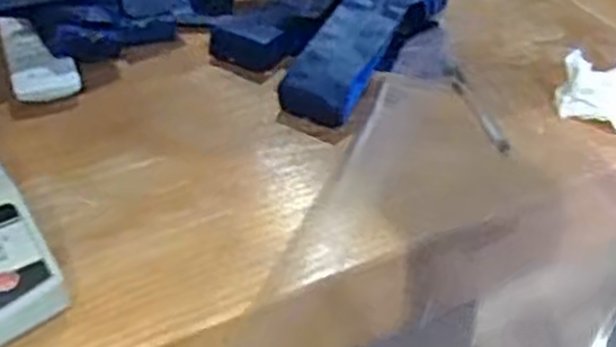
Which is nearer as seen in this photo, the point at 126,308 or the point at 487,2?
the point at 126,308

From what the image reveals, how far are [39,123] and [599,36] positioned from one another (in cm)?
52.7

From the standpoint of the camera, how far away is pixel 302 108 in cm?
66.7

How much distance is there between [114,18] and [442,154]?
0.303 metres

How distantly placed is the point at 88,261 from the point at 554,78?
436mm

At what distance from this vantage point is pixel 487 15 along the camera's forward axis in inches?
32.00

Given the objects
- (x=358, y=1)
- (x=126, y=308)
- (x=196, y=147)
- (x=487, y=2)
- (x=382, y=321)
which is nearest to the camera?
(x=126, y=308)

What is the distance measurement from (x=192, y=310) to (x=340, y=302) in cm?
10.0

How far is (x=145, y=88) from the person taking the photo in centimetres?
70.9

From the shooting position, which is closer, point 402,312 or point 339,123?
point 402,312

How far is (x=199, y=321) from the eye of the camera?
0.504 metres

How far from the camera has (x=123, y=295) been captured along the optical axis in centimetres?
51.9

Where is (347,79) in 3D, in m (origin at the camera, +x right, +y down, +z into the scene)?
(0.033, -0.076, 0.672)

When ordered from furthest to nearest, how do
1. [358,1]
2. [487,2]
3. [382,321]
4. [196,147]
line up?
[487,2]
[358,1]
[196,147]
[382,321]

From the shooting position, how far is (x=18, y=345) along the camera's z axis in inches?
18.96

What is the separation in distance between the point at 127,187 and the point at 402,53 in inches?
10.77

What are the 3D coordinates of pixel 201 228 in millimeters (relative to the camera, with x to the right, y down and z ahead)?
(-73, 38, 569)

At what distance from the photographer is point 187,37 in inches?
30.74

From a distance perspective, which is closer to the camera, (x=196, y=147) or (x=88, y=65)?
(x=196, y=147)

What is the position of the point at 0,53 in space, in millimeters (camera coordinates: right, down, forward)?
(-265, -103, 741)

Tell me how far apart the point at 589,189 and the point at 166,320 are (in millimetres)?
353

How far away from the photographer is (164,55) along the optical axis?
760 mm

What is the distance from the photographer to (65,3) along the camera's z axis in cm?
70.2
